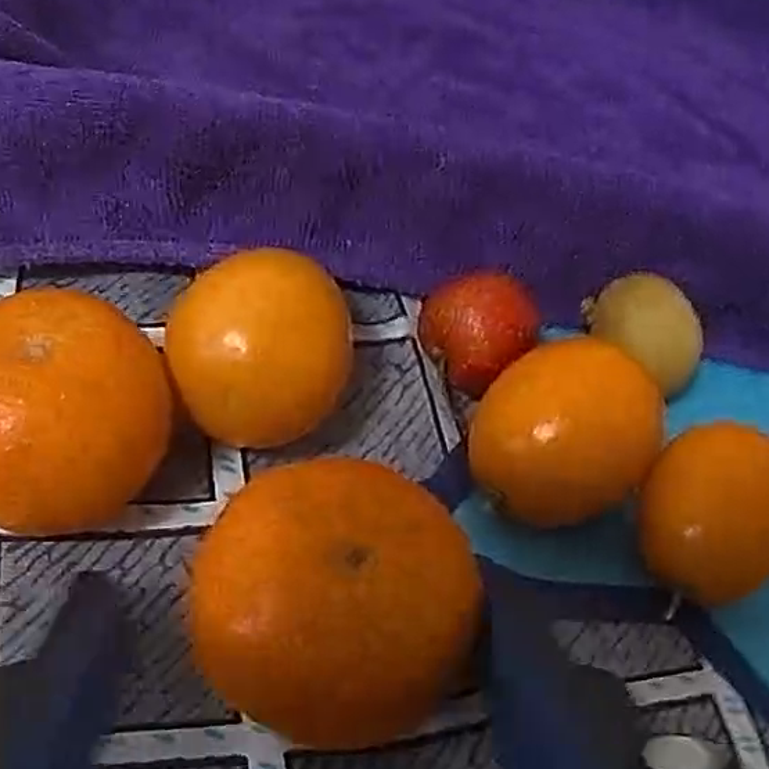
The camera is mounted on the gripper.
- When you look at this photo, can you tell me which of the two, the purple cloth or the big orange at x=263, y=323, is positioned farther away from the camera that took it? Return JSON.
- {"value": "purple cloth"}
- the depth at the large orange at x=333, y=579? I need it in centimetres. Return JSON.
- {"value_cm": 10}
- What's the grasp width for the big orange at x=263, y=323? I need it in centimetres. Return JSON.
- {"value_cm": 3}
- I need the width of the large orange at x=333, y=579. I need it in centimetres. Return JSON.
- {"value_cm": 4}
